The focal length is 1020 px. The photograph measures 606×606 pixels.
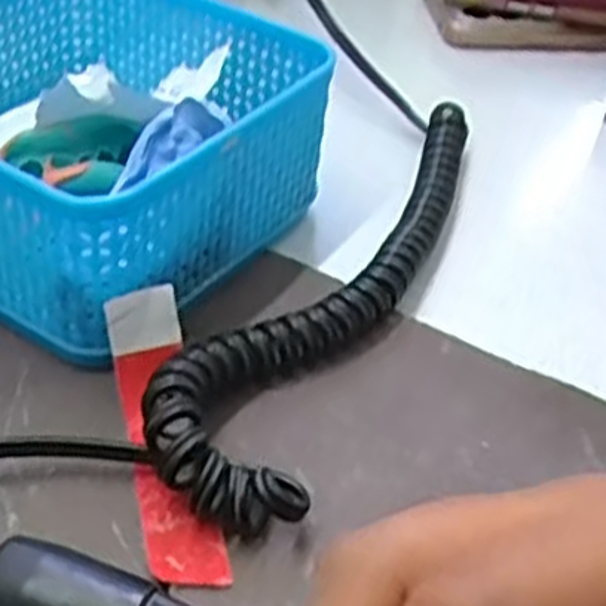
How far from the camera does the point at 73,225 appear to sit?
0.905 ft

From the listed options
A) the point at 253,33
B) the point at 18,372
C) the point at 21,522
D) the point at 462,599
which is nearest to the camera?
the point at 462,599

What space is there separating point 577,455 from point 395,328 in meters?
0.070

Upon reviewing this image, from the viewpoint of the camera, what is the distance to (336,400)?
31.4 cm

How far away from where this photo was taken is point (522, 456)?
0.303m

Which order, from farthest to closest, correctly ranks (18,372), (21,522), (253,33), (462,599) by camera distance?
(253,33)
(18,372)
(21,522)
(462,599)

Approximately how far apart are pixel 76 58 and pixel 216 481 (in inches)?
8.63

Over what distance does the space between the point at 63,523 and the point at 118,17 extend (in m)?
0.215

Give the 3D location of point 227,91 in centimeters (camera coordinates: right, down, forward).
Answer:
(-2.9, -8.1, 38.4)

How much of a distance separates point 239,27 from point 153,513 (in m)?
0.185

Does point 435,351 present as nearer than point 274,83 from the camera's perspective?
Yes

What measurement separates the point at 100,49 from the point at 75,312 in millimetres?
158

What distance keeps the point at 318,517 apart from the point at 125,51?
0.713 ft

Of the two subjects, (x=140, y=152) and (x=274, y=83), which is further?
(x=274, y=83)

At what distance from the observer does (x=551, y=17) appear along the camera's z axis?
496mm

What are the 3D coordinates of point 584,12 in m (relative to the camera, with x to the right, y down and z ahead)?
(0.137, -0.141, 0.494)

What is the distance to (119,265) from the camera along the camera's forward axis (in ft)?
0.947

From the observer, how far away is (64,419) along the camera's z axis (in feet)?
0.962

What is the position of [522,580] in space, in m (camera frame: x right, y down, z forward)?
(0.030, 0.038, 0.146)

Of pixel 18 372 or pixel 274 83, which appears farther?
pixel 274 83

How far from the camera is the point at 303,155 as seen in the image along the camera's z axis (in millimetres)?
355

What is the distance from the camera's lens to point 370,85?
1.437 feet

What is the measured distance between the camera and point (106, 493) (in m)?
0.278
